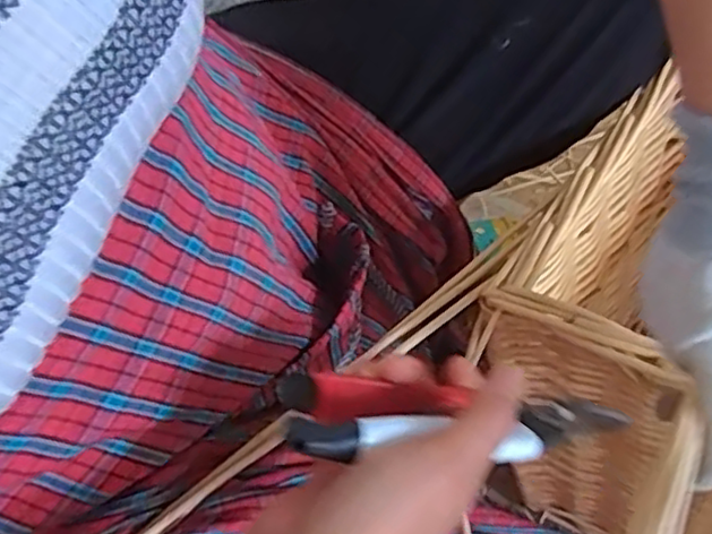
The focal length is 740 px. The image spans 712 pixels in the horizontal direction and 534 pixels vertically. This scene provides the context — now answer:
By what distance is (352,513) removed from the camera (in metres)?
0.267

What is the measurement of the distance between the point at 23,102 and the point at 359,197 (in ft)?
0.894

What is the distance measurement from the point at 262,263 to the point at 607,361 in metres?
0.199

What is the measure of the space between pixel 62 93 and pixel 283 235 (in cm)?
20.8

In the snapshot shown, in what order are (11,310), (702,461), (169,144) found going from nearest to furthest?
(11,310)
(702,461)
(169,144)

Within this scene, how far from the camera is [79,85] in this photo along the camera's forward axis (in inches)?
9.44

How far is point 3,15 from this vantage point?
21.9 cm

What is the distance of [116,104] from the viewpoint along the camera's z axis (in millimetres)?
252

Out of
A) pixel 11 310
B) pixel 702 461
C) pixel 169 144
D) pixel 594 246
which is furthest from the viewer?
pixel 594 246

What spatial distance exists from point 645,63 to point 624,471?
29.5 centimetres

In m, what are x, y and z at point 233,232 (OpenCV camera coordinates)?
(-0.056, -0.016, 0.384)

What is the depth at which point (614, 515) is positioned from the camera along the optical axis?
0.596m

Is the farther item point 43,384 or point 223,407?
point 223,407

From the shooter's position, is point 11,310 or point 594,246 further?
point 594,246

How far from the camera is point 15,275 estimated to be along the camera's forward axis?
9.20 inches

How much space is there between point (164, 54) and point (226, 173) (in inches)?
5.19

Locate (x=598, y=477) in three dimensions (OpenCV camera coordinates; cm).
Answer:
(19.5, 17.0, 56.0)

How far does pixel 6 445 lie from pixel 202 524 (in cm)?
10.2

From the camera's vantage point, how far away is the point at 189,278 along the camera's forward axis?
364 millimetres

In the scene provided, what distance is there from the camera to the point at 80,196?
0.823 ft

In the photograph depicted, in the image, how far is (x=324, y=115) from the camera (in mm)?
480

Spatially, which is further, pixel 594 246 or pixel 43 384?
pixel 594 246

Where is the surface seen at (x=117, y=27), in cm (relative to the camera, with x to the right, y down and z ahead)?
(-6.8, -7.1, 24.3)
